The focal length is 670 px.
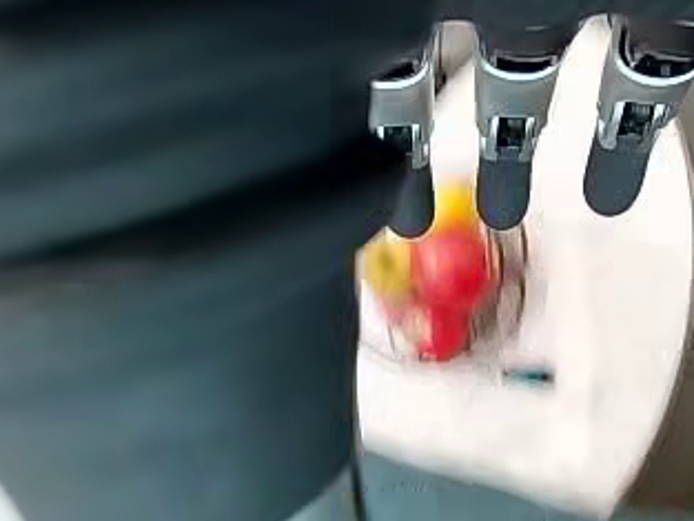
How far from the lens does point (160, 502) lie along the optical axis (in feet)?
0.243

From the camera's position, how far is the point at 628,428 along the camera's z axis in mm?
508

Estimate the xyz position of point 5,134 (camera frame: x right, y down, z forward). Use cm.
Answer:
(-2.2, -0.8, 4.9)

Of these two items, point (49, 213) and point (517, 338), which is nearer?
point (49, 213)

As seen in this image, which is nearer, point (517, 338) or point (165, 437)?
point (165, 437)

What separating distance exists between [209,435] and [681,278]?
51.4 cm

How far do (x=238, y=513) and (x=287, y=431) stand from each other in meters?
0.011

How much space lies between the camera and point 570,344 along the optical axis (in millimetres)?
546

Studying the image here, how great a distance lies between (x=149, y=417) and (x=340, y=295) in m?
0.022

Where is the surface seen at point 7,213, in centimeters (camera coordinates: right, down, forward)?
(-2.5, -0.3, 5.4)

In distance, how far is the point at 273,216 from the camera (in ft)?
0.199

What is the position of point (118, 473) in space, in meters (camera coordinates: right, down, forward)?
(-0.023, 0.022, 0.072)

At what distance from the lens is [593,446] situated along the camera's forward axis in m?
0.519

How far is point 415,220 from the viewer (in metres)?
0.173

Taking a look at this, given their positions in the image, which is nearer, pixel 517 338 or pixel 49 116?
pixel 49 116

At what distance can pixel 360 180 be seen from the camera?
0.064 m

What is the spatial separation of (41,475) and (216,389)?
0.021 metres

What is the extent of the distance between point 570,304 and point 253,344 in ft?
1.742

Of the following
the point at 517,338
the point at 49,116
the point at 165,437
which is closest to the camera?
the point at 49,116

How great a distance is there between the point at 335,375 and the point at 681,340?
1.635 ft

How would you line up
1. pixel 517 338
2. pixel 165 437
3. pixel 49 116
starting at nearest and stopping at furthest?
pixel 49 116 → pixel 165 437 → pixel 517 338

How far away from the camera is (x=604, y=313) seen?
0.522 metres

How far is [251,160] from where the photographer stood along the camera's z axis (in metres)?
0.058
